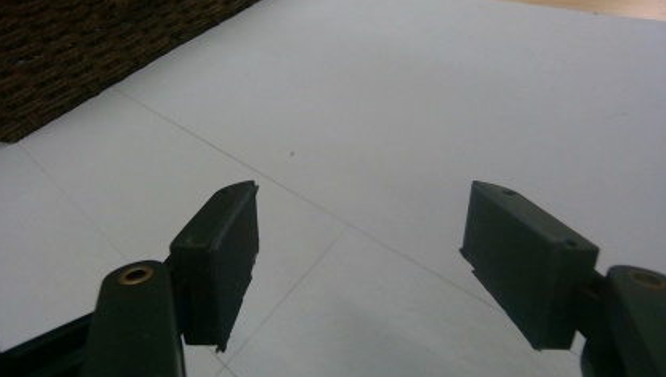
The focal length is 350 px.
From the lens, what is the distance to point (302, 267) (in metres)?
0.182

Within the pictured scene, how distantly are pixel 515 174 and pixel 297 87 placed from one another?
0.180 m

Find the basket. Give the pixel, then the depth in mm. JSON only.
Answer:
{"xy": [72, 51], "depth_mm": 300}

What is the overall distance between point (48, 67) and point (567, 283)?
0.385 metres

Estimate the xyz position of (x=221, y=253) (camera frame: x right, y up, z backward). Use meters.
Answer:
(-0.023, -0.013, -0.072)

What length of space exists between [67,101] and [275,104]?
7.76 inches

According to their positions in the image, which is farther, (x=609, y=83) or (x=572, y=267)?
(x=609, y=83)

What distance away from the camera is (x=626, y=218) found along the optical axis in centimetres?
17.5

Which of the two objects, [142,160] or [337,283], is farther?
[142,160]

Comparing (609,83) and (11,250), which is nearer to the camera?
(11,250)

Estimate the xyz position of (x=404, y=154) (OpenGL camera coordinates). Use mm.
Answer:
(46, 22, -225)

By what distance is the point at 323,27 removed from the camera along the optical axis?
1.163ft

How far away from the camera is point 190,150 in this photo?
10.09 inches

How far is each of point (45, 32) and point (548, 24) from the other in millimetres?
426

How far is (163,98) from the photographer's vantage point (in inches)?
12.17

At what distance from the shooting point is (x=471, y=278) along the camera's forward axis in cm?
16.6

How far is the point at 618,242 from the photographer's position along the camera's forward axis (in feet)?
0.550

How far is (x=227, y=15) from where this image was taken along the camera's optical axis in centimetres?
39.8
